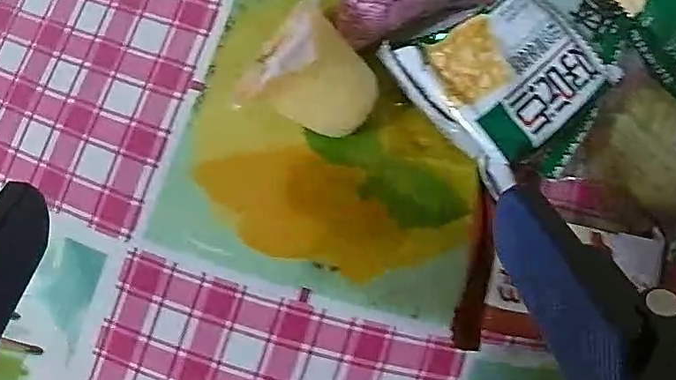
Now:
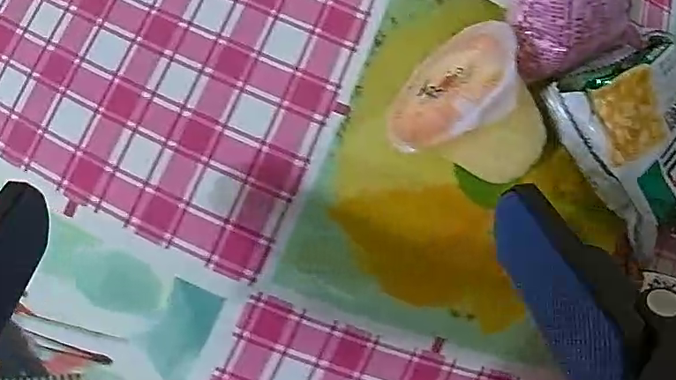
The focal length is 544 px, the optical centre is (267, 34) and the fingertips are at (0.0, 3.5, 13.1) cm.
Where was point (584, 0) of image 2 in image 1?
out of view
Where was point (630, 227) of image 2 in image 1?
[482, 170]
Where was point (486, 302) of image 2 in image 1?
[349, 255]
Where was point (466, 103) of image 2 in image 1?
[276, 59]
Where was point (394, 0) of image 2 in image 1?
out of view
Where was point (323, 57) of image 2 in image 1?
[181, 44]
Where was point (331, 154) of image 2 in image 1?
[189, 124]
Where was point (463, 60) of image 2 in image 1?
[287, 27]
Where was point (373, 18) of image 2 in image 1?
[224, 7]
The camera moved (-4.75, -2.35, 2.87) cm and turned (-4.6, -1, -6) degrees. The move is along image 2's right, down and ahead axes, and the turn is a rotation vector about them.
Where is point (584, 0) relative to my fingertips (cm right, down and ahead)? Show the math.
Same point in image 1: out of view, so can't triangulate
Depth ≈ 14.0 cm
Right of the camera ≈ 9.3 cm
Down from the camera ≈ -1.0 cm
Offset = (right, down, depth) − fingertips = (9.3, -1.0, 14.0) − (0.0, 3.5, 13.1) = (9.3, -4.5, 0.9) cm
Between the fingers? no
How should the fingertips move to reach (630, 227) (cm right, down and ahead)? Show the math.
Same point in image 1: (482, 170)
Lens distortion: too large to triangulate
Depth ≈ 13.7 cm
Right of the camera ≈ 11.6 cm
Down from the camera ≈ 6.2 cm
Offset = (right, down, depth) − fingertips = (11.6, 6.2, 13.7) − (0.0, 3.5, 13.1) = (11.6, 2.7, 0.6) cm
Between the fingers? no
